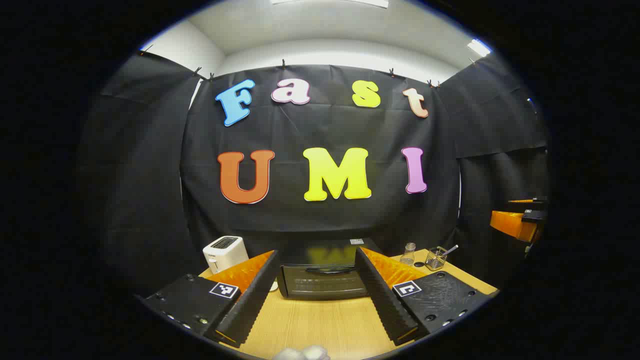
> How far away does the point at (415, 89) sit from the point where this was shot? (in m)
Roughly 0.733 m.
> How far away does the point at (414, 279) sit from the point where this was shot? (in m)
Roughly 0.071 m.
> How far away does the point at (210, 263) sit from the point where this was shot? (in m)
Roughly 0.430 m.
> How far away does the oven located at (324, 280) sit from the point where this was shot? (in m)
Roughly 0.369 m.
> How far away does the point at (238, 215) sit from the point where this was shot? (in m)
Roughly 0.680 m.
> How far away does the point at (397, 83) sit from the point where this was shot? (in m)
Roughly 0.754 m.
